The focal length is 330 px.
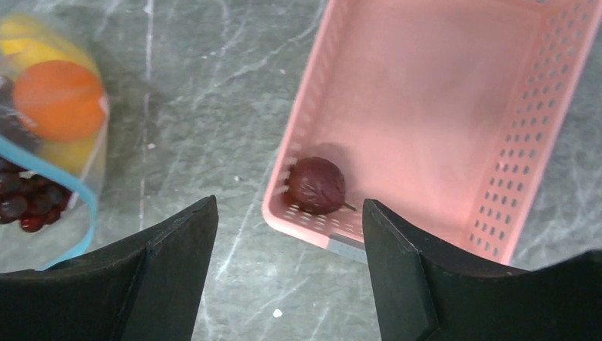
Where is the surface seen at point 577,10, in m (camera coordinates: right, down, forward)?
(0.236, -0.137, 0.278)

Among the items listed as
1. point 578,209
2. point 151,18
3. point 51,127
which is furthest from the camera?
point 151,18

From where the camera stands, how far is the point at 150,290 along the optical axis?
86 mm

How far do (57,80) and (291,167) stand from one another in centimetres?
23.1

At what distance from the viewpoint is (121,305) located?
0.238 ft

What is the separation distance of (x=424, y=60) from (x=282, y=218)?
22.4 cm

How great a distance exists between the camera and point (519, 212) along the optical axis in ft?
0.891

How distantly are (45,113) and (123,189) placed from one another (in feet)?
0.439

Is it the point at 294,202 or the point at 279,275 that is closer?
the point at 294,202

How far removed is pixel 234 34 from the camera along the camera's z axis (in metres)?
0.376

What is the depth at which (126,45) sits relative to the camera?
393mm

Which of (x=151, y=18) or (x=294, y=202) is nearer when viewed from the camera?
(x=294, y=202)

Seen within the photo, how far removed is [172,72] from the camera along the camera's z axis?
15.24 inches

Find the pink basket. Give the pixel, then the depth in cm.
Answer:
[462, 80], 34.6 cm

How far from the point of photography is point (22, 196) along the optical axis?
0.323 m

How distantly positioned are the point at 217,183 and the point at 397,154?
8.06 inches

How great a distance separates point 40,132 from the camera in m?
0.295

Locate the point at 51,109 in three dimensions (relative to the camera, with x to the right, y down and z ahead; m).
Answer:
(-0.218, -0.053, 0.287)
